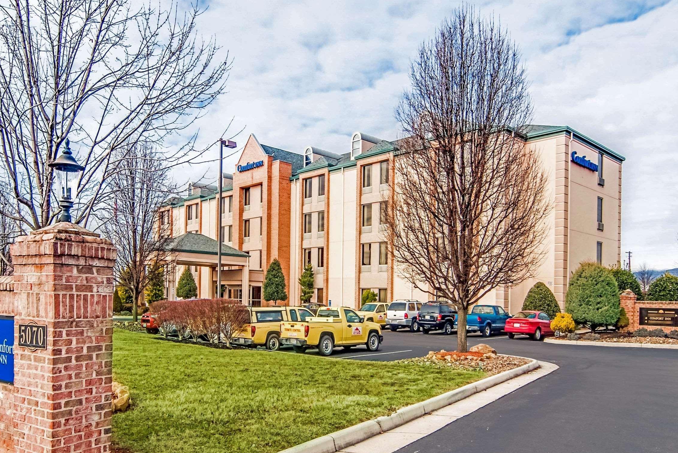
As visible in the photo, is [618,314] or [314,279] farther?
[314,279]

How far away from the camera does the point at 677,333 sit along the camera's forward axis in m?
26.8

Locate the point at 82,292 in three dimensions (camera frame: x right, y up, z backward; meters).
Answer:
(-2.53, -0.65, -5.58)

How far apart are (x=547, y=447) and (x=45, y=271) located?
21.2ft

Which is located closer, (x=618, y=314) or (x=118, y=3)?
(x=118, y=3)

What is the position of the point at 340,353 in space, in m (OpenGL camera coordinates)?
(0.04, -4.36, -19.97)

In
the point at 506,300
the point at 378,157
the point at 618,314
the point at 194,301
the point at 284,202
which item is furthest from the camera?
the point at 284,202

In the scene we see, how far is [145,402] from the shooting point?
9159 millimetres

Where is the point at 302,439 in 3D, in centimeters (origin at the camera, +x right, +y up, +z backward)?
(-46, -267, -726)

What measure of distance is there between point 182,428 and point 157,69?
4.78 meters

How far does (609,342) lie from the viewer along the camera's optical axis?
25.4 m

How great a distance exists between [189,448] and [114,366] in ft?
23.2

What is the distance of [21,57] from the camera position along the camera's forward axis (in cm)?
716

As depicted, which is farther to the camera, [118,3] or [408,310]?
[408,310]

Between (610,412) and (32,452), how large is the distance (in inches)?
353

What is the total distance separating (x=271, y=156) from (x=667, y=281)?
3130 centimetres

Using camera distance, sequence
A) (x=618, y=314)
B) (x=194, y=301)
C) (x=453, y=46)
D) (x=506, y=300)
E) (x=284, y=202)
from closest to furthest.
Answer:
(x=453, y=46)
(x=194, y=301)
(x=618, y=314)
(x=506, y=300)
(x=284, y=202)

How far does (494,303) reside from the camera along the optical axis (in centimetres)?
3528

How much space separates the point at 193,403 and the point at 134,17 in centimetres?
588

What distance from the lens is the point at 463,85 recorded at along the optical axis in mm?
16947

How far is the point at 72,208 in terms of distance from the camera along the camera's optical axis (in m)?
7.77

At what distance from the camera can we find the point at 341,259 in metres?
45.4

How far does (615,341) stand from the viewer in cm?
2536
